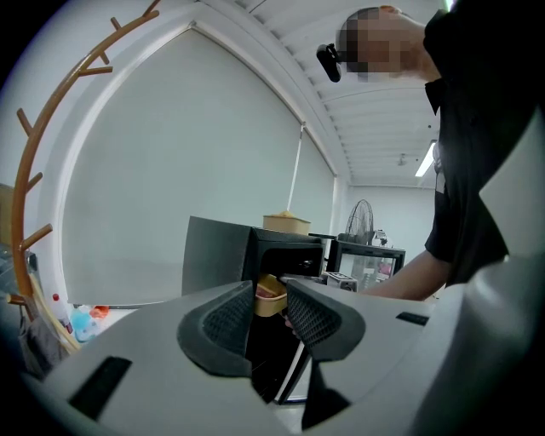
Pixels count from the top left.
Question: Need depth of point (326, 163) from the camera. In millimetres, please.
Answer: ~2280 millimetres

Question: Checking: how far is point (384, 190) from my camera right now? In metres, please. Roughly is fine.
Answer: ~2.76 metres

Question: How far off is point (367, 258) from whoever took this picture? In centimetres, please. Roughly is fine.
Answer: ~42 centimetres

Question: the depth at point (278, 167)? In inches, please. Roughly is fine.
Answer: ~50 inches

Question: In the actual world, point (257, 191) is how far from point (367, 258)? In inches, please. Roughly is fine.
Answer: ~37 inches

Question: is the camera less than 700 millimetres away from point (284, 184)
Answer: nope

